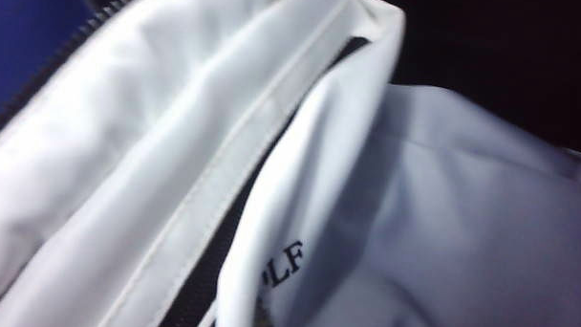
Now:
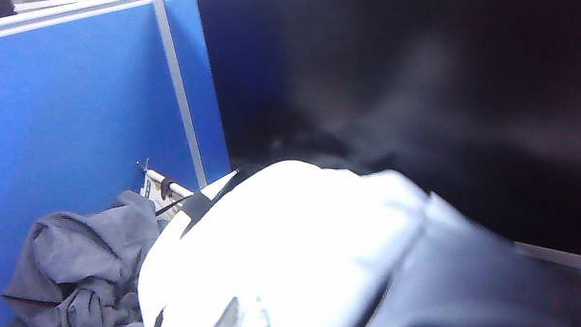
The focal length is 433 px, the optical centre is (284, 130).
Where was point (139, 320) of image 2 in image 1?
out of view
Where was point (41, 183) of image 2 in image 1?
out of view
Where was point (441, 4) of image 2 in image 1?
out of view
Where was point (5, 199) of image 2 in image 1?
out of view
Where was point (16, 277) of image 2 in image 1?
out of view
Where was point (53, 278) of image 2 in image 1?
out of view
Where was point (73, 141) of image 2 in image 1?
out of view
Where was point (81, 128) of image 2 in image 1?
out of view
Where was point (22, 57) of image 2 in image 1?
out of view
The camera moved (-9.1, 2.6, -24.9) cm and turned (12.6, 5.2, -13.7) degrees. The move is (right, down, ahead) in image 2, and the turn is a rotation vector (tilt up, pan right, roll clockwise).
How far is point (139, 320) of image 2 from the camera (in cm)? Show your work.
Same point in image 1: out of view, so can't triangulate
Estimated depth ≈ 55.7 cm
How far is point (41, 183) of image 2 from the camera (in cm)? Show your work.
Same point in image 1: out of view, so can't triangulate
Estimated depth ≈ 68.8 cm
